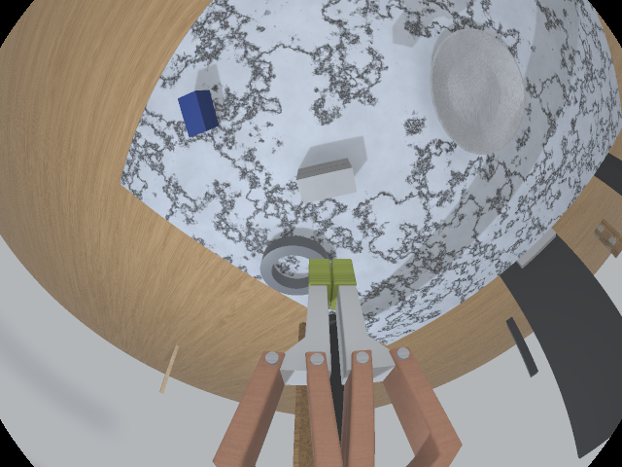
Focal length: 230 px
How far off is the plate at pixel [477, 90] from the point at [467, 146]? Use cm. 8.3 centimetres
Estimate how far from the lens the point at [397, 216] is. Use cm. 32.1 centimetres
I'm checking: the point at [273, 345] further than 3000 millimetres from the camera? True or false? False
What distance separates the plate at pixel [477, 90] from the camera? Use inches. 7.8 inches
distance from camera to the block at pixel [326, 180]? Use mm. 250 millimetres
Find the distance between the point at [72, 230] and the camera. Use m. 1.090 metres
